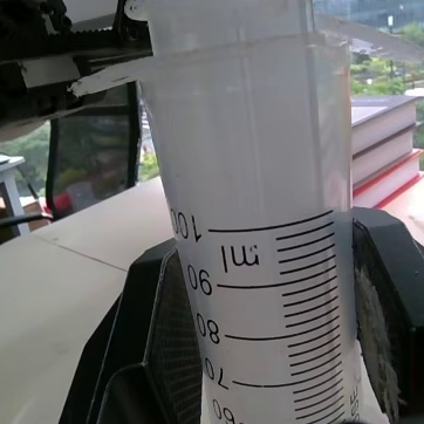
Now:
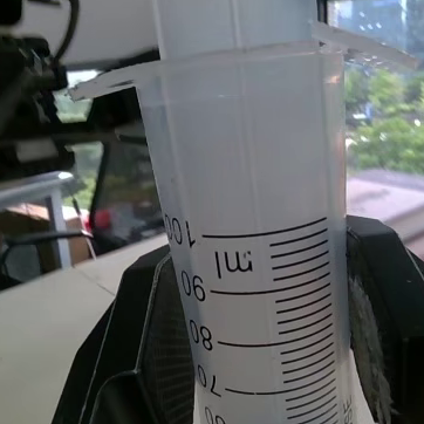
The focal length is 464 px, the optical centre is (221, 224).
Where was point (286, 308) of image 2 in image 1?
moved
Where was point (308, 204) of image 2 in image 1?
moved
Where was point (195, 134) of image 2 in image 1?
moved
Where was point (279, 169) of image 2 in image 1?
moved
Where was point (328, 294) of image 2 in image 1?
moved
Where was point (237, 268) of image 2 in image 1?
moved
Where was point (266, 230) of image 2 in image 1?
moved
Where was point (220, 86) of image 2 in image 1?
moved
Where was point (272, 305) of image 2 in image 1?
moved
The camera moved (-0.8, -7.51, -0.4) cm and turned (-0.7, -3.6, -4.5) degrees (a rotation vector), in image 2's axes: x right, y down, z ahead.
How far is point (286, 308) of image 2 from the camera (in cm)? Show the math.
In image 1: it moved, so can't triangulate
Estimated depth ≈ 7.9 cm
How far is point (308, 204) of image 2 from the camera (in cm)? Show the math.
In image 1: it moved, so can't triangulate
Estimated depth ≈ 7.5 cm
